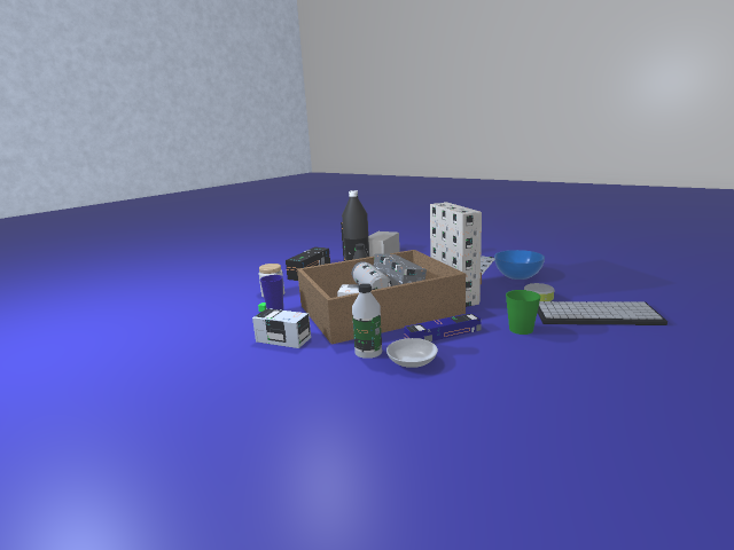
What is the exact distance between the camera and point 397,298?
1.211 m

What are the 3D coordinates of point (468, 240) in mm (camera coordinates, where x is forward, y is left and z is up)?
(1297, -284, 98)

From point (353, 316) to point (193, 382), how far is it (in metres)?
0.387

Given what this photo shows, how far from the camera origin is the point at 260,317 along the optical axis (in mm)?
1182

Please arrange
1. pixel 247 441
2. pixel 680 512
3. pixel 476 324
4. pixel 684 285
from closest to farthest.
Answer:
pixel 680 512 < pixel 247 441 < pixel 476 324 < pixel 684 285

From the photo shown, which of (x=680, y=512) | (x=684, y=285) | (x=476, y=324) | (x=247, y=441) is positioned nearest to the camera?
(x=680, y=512)

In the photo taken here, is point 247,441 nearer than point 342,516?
No

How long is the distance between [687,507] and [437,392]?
0.433m

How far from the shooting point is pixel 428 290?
4.075ft

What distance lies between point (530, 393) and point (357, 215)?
2.768 feet

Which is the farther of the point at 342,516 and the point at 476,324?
the point at 476,324

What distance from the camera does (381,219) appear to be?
2646mm

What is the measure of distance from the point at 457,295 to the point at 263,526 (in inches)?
31.68

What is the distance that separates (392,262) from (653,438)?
29.94 inches

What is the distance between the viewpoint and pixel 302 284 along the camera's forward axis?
1373 millimetres

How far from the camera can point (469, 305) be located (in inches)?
53.57

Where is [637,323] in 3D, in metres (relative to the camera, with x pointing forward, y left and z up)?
(1.182, -0.690, -0.124)

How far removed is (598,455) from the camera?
29.36 inches

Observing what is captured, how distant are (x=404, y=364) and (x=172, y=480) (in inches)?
19.61

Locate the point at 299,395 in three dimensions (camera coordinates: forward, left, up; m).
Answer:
(0.957, 0.139, -0.250)

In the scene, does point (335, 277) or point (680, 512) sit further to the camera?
point (335, 277)

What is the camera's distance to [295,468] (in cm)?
75.5

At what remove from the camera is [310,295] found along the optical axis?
4.261 ft
